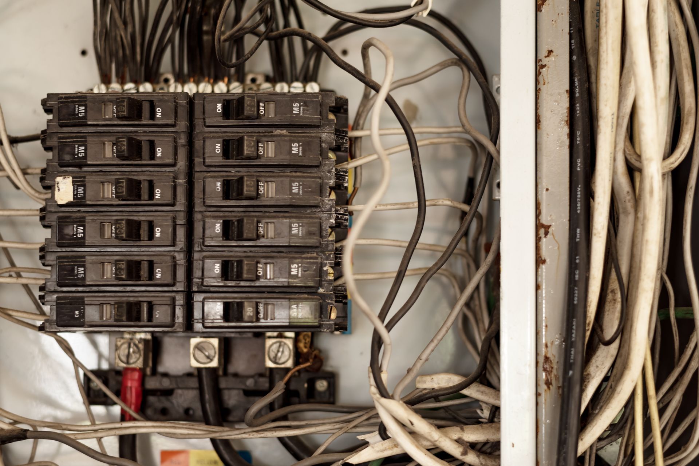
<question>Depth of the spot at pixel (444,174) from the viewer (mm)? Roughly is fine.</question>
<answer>Approximately 373mm</answer>
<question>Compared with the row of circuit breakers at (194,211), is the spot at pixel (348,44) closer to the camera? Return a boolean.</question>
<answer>False</answer>
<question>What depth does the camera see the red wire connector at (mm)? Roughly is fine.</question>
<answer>Approximately 356mm</answer>
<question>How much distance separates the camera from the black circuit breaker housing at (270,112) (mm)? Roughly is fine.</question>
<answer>Approximately 317mm</answer>
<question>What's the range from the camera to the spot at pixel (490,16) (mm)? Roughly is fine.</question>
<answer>Approximately 376mm</answer>
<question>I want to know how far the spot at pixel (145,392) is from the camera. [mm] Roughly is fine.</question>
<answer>Approximately 363mm</answer>
